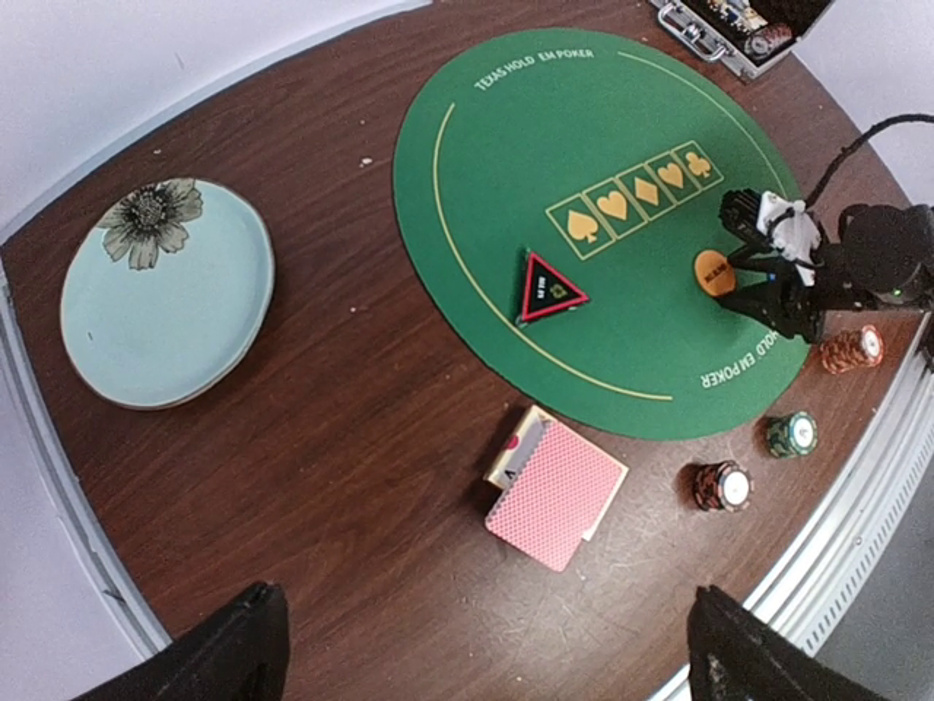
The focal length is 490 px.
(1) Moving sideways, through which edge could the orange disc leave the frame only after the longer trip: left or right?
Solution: left
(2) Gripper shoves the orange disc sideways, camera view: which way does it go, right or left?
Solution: right
